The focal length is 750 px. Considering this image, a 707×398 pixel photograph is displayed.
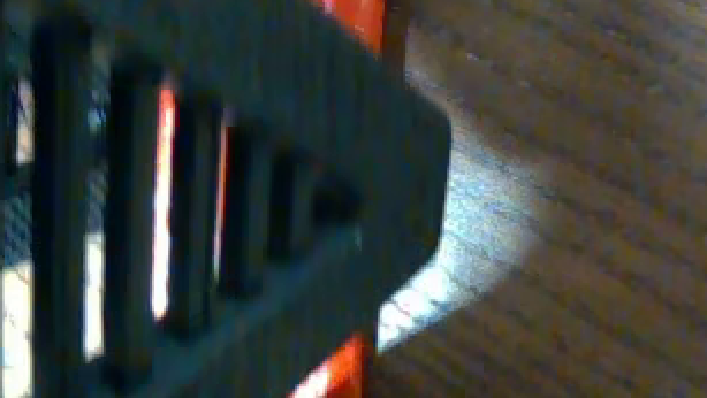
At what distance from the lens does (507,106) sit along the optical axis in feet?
0.28

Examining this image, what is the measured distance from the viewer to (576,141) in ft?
0.27

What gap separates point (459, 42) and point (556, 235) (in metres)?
0.02

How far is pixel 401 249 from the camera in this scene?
6.4 centimetres

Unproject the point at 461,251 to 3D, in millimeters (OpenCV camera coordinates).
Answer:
(13, 6, 88)

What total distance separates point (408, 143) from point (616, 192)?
1.24 inches

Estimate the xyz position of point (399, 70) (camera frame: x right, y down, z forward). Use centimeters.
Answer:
(0.5, -1.5, 8.8)

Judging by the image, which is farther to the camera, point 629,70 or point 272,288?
point 629,70

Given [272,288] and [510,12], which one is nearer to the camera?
[272,288]

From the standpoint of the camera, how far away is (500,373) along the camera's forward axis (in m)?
0.09

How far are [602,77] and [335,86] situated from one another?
39mm

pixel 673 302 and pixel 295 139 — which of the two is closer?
pixel 295 139

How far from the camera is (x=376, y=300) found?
6.2 centimetres

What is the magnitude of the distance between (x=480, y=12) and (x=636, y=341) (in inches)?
1.59

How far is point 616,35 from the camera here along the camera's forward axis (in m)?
0.08

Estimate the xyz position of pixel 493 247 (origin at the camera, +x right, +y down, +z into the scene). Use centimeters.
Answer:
(1.6, 0.6, 8.7)

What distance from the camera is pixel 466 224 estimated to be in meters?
0.09

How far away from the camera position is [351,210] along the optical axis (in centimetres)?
5.8

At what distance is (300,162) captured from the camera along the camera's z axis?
5.4cm
